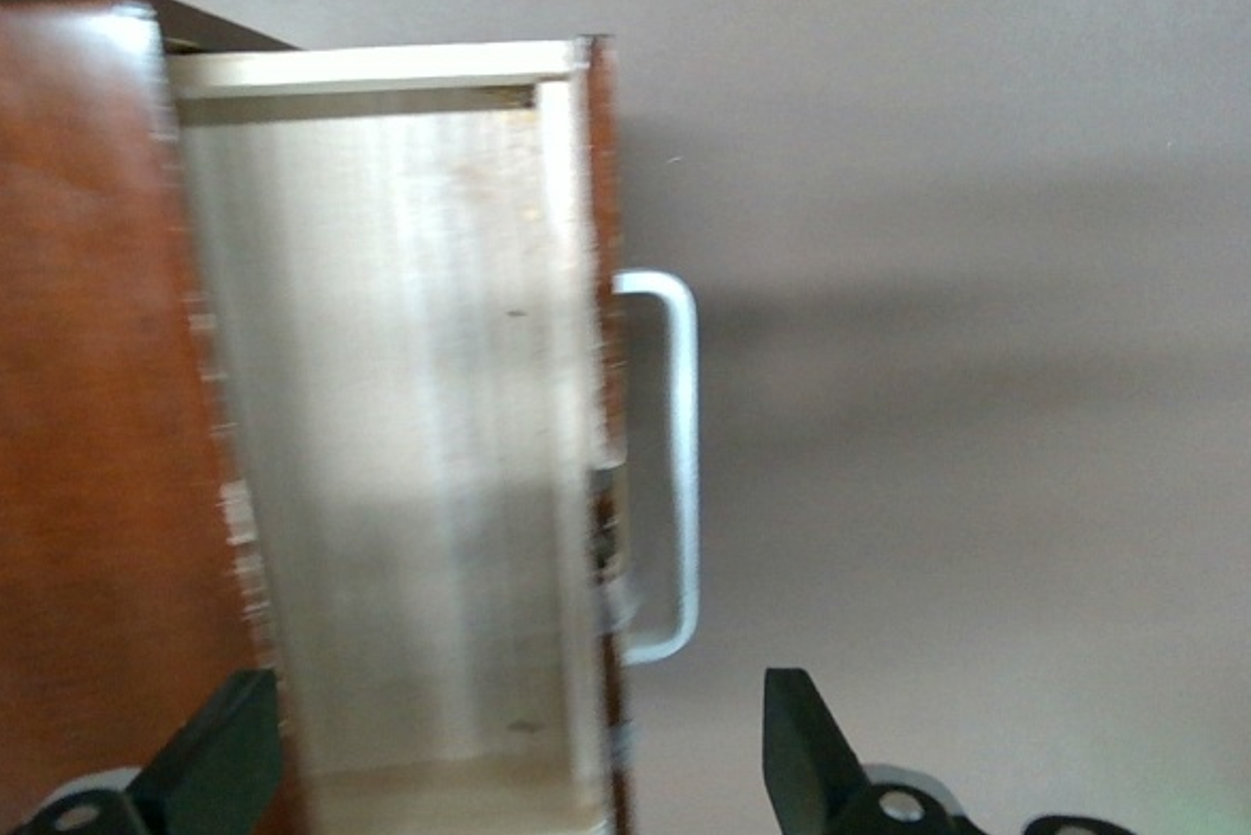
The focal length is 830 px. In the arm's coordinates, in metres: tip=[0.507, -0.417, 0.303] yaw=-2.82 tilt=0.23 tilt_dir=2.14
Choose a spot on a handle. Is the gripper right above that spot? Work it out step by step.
Handle: at (664, 287)
Where the gripper would land: (523, 388)
Error right in the image: about 0.057 m
Error up in the image: about 0.044 m
Image right, in the arm's axes = (cos(yaw), sin(yaw)) = (cos(-2.82), sin(-2.82)) = (-0.949, -0.316)
Image up, in the arm's axes = (-sin(yaw), cos(yaw)) = (0.316, -0.949)
Move = error right * image right + error up * image up = 0.057 * (-0.949, -0.316) + 0.044 * (0.316, -0.949) = (-0.040, -0.060) m
Target = tip + move = (0.507, -0.417) + (-0.040, -0.060) = (0.467, -0.477) m
Length of the move = sqrt((-0.040)^2 + (-0.060)^2) = 0.072 m
Lined up (within 0.02 m)? 0.072 >= 0.02, so no
